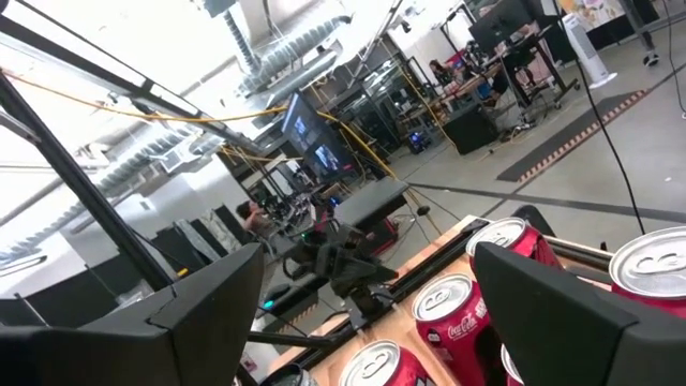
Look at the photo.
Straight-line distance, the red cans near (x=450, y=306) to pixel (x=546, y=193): 10 feet.
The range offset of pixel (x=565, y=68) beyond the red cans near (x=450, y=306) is 16 feet.
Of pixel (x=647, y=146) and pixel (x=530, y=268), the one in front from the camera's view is pixel (x=530, y=268).
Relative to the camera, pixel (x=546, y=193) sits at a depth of 9 feet.
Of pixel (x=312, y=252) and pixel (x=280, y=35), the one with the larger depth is pixel (x=280, y=35).
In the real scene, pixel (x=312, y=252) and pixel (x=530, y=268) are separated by 2 feet, point to point.
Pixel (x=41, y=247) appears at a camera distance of 14 feet.
